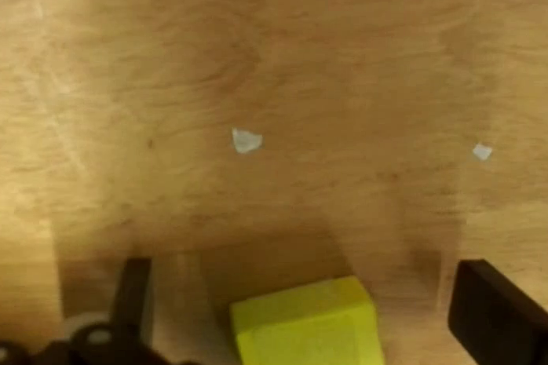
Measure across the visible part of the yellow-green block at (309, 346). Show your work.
Physical span ~ 3.5 cm
Opposite edges: (242, 363), (376, 331)
Span in the image = sqrt((376 - 242)**2 + (363 - 331)**2) = 138 px
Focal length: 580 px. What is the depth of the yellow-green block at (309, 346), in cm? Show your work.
Distance from the camera = focal length * physical span / span in the image = 580 * 3.5 / 138 = 14.7 cm
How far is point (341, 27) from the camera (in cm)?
14.1
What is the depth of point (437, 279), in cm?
16.5
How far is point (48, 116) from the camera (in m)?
0.148
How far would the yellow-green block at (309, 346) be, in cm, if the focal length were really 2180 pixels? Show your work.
Distance from the camera = focal length * physical span / span in the image = 2180 * 3.5 / 138 = 55.3 cm
